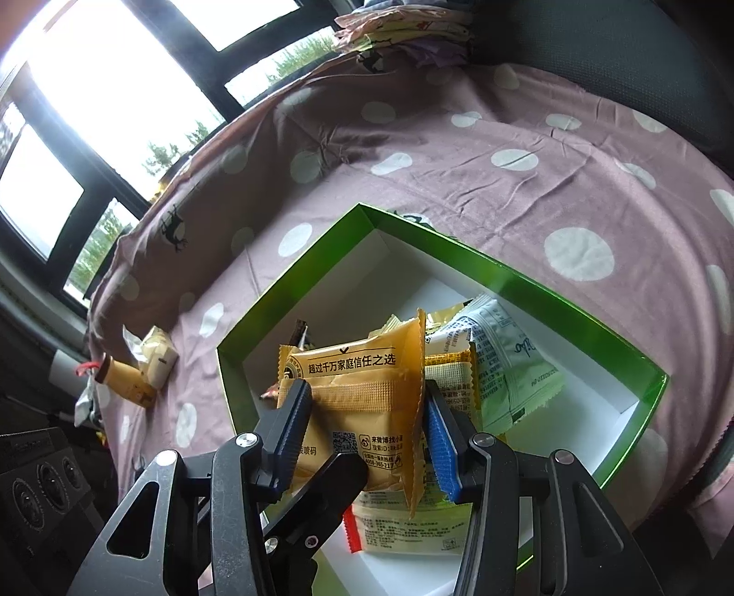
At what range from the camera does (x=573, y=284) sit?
182 mm

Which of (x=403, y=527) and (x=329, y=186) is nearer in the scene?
(x=403, y=527)

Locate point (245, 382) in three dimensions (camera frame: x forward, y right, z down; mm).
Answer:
(249, -114, 66)

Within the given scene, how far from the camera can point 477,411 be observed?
11.9cm

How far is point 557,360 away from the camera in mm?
158

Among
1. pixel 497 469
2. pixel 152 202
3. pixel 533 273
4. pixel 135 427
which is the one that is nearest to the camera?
pixel 497 469

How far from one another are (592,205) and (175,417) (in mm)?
630

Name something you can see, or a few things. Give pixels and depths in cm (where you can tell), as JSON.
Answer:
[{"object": "yellow bottle", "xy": [124, 381]}, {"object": "yellow snack packet", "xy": [363, 390], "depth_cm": 10.5}, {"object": "white packet", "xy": [509, 367], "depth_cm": 12.9}, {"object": "green box", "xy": [294, 284], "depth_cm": 26.1}]

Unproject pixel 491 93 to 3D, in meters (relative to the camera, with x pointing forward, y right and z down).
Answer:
(0.398, 0.257, -0.445)

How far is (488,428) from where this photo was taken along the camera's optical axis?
12.8 cm

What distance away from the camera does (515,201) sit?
0.844 feet

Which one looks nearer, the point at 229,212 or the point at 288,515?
the point at 288,515

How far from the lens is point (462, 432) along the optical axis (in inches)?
3.16

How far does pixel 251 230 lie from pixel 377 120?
343mm

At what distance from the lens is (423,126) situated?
0.444m

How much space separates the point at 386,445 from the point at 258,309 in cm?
19.8

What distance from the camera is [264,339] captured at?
271 millimetres

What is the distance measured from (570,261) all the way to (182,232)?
66.8 centimetres
